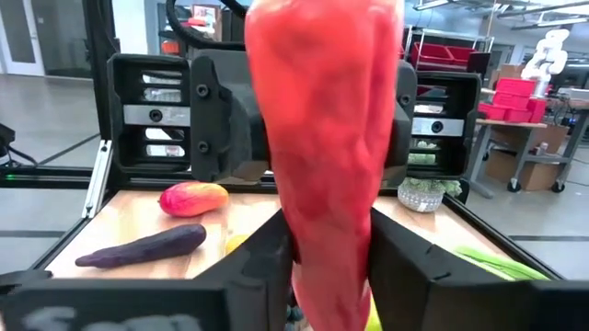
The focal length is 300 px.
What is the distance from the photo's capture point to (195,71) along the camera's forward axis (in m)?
0.131

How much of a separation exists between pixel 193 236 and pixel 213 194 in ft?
0.386

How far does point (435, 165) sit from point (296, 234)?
12.1 centimetres

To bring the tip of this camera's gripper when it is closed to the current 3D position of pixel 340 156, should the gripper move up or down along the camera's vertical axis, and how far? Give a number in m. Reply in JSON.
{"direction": "up", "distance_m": 0.021}

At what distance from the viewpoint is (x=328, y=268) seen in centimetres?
8.9

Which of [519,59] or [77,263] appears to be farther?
[519,59]

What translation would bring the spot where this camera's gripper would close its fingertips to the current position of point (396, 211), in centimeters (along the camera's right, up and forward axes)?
(20.2, -7.4, 51.9)

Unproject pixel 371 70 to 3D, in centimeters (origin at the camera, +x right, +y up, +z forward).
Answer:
(1.7, 2.1, 6.6)

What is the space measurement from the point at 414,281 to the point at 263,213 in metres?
0.519

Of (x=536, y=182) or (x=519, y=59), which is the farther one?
(x=519, y=59)

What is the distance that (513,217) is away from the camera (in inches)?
94.81

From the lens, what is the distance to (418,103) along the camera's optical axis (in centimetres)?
16.4

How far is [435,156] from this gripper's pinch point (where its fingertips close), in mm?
98

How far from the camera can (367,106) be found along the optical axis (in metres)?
0.069

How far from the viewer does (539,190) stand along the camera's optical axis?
3.023 m

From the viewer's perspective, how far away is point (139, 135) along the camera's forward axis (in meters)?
0.156

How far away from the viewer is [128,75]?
147 millimetres

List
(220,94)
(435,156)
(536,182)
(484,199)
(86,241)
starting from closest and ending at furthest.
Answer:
(220,94)
(435,156)
(86,241)
(484,199)
(536,182)

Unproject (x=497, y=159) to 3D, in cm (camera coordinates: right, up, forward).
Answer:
(215.5, 8.2, 315.3)

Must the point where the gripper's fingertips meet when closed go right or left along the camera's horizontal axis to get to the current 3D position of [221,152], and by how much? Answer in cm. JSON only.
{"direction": "left", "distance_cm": 4.5}

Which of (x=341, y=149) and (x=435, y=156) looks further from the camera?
(x=435, y=156)

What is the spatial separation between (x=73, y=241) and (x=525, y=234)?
270.0cm

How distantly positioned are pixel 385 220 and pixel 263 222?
0.472 metres

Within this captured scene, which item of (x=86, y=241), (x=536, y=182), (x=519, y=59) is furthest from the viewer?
(x=519, y=59)

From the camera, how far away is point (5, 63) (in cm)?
420.6

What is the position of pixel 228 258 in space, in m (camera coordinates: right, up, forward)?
(-0.015, -0.021, 0.066)

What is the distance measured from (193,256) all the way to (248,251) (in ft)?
1.344
